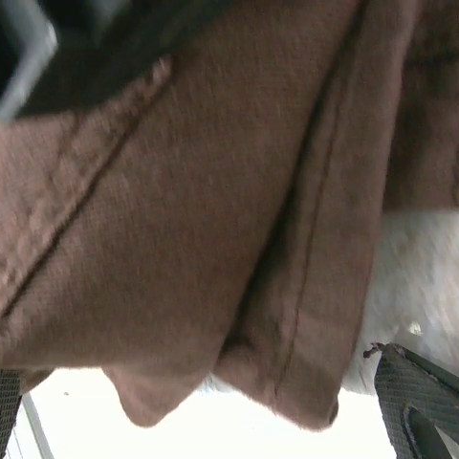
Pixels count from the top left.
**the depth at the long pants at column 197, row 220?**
It's roughly 78 mm from the lens.

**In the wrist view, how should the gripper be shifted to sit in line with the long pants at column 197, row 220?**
1 mm left and 40 mm up.

